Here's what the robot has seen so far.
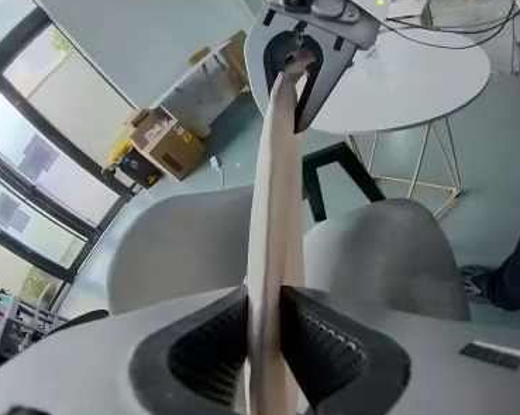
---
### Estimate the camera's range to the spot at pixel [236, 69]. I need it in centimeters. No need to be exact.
245 cm

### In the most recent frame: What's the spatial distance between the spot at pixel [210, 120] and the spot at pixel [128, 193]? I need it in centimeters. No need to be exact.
146 cm

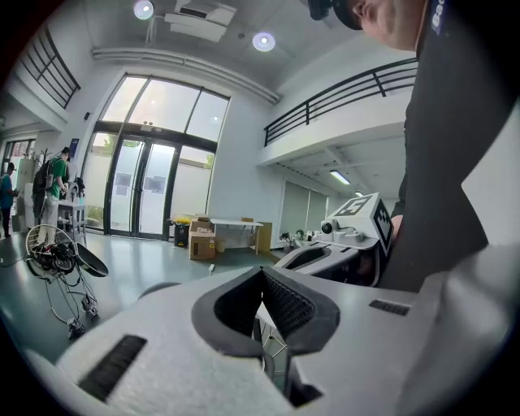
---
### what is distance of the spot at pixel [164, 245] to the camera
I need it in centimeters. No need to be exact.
217 cm

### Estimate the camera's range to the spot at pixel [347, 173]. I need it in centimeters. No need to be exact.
311 cm

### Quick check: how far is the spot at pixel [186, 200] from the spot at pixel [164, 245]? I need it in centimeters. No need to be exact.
112 cm

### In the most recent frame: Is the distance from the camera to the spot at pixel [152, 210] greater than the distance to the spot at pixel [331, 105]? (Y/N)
Y

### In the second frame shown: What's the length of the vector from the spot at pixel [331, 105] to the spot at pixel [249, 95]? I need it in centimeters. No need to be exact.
257 cm

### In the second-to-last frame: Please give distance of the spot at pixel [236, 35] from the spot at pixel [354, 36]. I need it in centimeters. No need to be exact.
330 cm

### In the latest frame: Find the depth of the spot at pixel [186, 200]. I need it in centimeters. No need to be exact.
263 cm

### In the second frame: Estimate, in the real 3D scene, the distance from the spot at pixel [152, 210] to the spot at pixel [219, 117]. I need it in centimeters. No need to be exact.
292 cm

